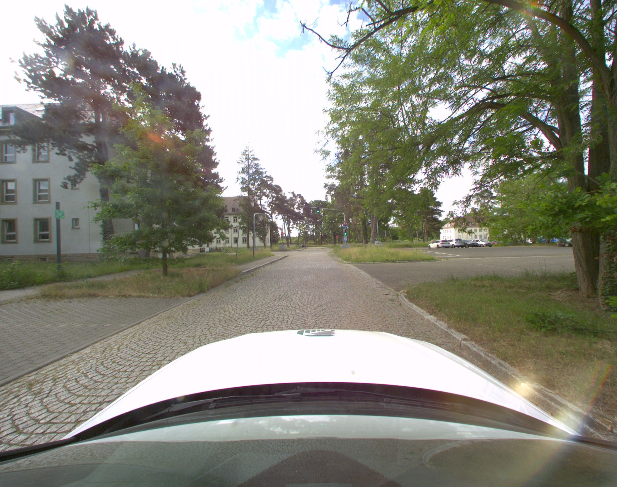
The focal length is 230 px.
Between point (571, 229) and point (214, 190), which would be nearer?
point (571, 229)

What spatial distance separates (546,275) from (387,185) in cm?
558

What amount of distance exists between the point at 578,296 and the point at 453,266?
8102mm

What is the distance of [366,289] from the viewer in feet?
24.3

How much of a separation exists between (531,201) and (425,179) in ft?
11.6

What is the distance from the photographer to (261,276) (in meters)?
11.1

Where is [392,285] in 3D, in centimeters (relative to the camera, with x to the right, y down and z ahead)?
(285, 153, 826)

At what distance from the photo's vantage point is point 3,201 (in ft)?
67.2

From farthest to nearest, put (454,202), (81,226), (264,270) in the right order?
1. (81,226)
2. (264,270)
3. (454,202)

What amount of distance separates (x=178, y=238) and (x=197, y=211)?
148cm

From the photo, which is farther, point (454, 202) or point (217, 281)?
point (217, 281)

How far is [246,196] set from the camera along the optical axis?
5696cm

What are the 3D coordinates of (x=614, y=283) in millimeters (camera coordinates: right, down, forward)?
(6081, 818, 4658)

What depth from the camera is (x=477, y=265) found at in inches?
503

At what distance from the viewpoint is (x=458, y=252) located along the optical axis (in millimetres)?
23294

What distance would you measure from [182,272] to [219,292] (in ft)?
15.4

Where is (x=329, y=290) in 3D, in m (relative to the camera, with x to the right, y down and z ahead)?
(0.53, 1.51, 7.28)

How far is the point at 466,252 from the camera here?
23037mm

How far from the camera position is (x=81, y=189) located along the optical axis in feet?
66.6

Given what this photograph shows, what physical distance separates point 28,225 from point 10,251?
2.86m

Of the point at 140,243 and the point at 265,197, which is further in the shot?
the point at 265,197

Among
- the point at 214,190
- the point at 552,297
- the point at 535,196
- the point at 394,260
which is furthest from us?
the point at 394,260

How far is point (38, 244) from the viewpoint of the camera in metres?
20.3
